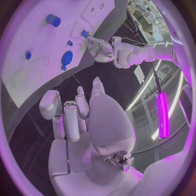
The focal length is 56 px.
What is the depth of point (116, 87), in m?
1.02
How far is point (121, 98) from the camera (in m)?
1.06
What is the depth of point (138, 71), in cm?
94.2
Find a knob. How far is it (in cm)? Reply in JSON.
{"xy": [67, 58], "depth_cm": 19.2}
